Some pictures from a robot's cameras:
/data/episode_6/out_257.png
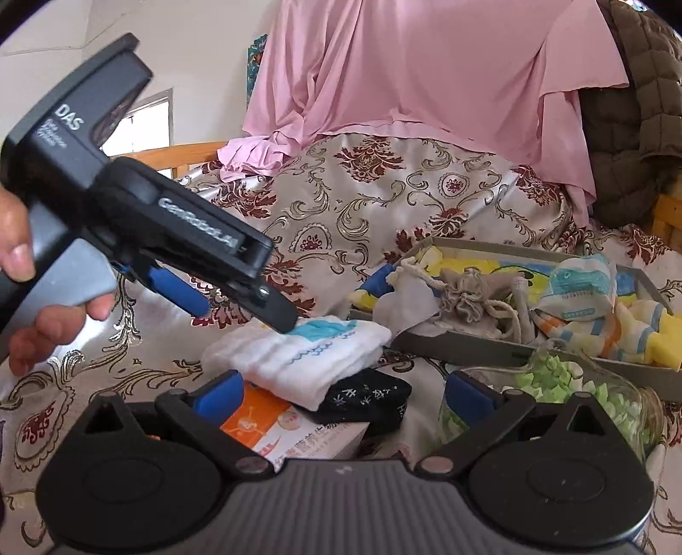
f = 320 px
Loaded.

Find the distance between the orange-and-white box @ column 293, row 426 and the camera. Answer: 0.17 m.
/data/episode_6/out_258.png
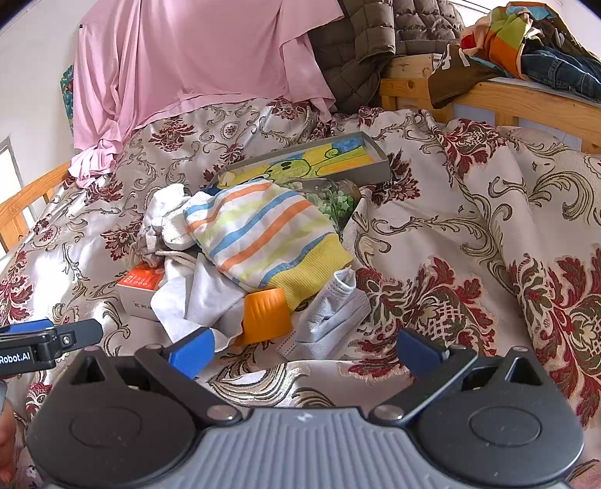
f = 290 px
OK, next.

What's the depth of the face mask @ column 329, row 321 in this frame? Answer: 0.22 m.
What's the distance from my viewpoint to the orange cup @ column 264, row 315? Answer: 0.23 m.
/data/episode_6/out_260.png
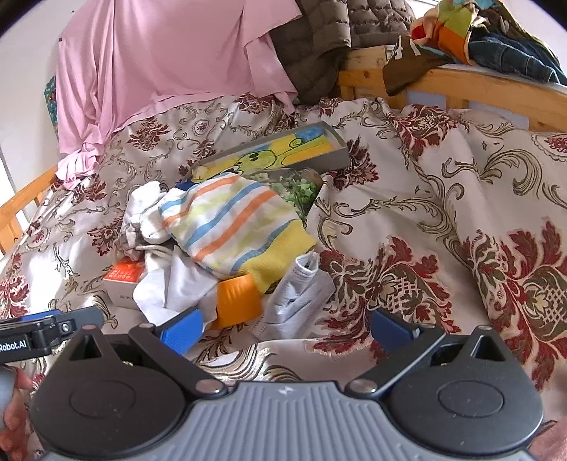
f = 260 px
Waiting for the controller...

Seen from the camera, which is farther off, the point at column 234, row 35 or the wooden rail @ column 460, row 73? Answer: The point at column 234, row 35.
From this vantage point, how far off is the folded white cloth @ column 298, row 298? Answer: 0.22 m.
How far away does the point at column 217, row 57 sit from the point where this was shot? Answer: 0.93 m.
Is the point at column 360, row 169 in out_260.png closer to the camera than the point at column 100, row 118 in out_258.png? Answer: Yes.
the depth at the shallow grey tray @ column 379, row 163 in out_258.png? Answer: 0.42 m.
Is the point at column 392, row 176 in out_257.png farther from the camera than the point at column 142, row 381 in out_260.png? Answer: Yes.
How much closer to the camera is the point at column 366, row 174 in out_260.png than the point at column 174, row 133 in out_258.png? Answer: 0.36 m.
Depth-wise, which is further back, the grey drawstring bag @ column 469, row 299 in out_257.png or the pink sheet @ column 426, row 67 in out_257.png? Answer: The pink sheet.
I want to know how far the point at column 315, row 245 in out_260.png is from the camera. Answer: 0.29 m.
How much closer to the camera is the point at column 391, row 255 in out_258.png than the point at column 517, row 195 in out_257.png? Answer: 0.20 m.
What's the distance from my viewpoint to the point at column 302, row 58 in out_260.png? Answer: 0.76 m.
